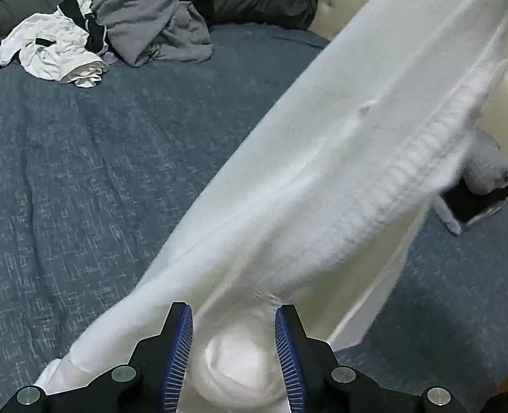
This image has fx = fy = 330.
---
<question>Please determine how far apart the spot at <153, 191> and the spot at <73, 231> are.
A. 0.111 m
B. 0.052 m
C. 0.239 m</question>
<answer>A.</answer>
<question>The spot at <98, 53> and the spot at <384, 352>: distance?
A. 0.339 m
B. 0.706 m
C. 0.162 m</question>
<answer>B.</answer>
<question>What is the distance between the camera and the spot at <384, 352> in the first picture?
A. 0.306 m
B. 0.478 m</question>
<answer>A.</answer>
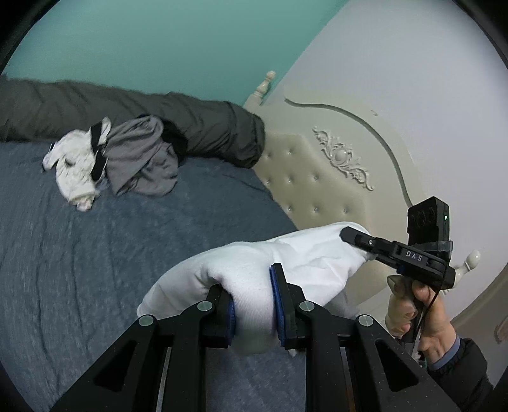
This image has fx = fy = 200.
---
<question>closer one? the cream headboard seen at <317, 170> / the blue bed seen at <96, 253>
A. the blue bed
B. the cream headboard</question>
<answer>A.</answer>
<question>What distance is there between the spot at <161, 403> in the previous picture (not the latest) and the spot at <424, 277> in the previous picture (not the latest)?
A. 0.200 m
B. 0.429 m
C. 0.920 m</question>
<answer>B.</answer>
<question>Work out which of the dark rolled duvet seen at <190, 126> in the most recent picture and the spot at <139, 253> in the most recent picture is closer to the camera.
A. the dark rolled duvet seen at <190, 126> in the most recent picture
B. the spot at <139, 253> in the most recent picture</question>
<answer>B.</answer>
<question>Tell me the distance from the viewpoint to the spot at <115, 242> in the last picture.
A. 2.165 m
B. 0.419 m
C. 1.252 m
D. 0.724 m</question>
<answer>B.</answer>
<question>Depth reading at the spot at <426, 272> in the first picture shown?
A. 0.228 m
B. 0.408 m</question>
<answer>B.</answer>
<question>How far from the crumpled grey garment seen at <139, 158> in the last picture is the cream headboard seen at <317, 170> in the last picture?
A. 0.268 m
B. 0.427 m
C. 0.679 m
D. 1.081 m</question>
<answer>C.</answer>
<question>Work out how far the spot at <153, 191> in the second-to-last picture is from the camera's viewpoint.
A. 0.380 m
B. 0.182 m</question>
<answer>A.</answer>
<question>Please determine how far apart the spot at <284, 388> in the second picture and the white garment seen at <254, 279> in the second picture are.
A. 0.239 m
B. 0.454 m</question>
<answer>B.</answer>
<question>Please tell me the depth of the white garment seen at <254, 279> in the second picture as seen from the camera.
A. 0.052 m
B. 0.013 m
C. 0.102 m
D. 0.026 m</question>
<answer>C.</answer>
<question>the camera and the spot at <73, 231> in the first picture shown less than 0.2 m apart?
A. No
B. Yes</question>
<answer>A.</answer>
